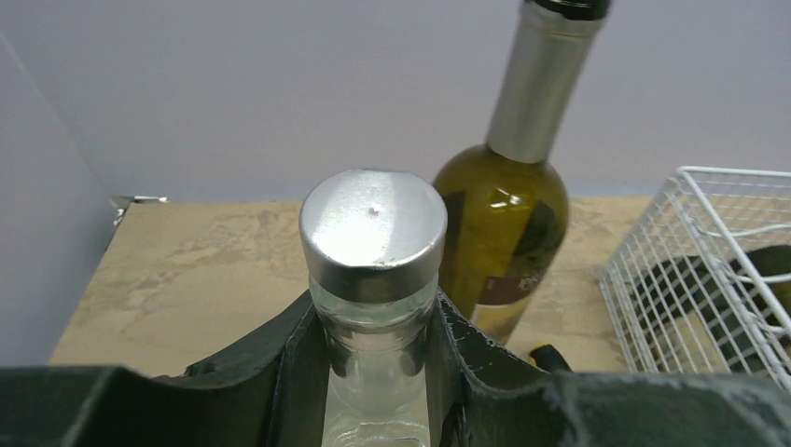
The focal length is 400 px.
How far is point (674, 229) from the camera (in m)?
0.299
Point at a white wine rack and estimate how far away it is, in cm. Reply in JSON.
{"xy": [699, 316], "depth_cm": 27.2}
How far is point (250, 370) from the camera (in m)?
0.071
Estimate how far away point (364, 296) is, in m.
0.088
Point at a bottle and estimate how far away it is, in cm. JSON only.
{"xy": [371, 214], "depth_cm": 8.9}
